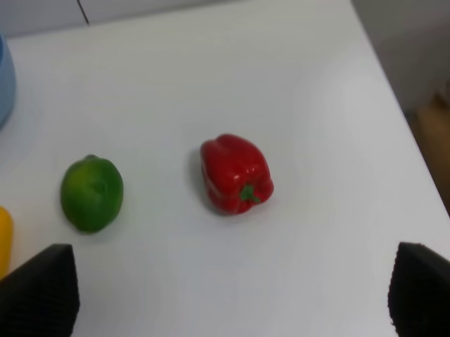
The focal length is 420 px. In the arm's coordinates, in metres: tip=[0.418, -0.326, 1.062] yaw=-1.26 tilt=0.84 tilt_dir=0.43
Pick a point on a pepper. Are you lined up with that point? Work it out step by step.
Pepper: pixel (236, 174)
Going straight down, the gripper lands: below the image
Offset right in the image ≈ -0.025 m
Offset up in the image ≈ 0.159 m
Image right, in the arm's axes = (cos(yaw), sin(yaw)) = (cos(-1.26), sin(-1.26)) = (0.306, -0.952)
Image up, in the arm's axes = (-sin(yaw), cos(yaw)) = (0.952, 0.306)
Move = offset right · image right + offset up · image up = -0.025 · (0.306, -0.952) + 0.159 · (0.952, 0.306) = (0.144, 0.072) m
Goal = tip + move = (0.418, -0.326) + (0.144, 0.072) = (0.562, -0.254) m
Length of the move = √(0.144² + 0.072²) = 0.161 m
Lined up (within 0.02 m)? 0.161 ≥ 0.02, so no
